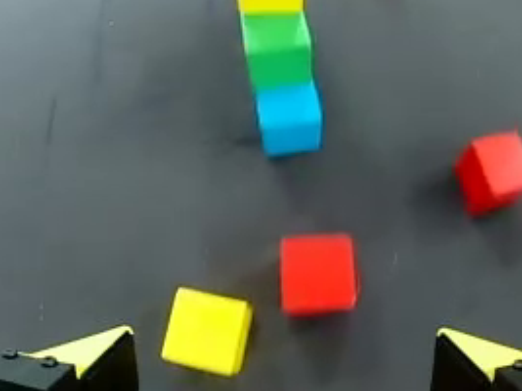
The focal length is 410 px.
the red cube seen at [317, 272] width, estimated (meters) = 0.03
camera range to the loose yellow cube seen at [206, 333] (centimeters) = 16
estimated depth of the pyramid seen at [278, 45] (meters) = 0.18
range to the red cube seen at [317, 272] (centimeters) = 17
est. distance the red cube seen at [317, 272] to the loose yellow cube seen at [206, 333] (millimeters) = 53
